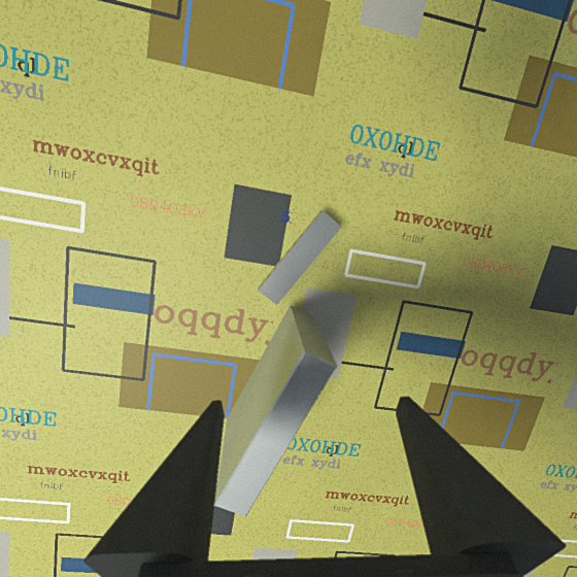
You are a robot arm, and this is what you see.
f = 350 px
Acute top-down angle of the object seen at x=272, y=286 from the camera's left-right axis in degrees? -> About 51 degrees
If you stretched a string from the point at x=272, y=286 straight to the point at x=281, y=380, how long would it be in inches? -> About 2.5 in
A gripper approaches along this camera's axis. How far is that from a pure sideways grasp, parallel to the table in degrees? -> About 75 degrees
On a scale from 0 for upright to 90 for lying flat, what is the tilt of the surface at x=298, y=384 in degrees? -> About 90 degrees
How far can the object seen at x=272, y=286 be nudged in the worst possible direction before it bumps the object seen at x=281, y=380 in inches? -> About 0.3 in
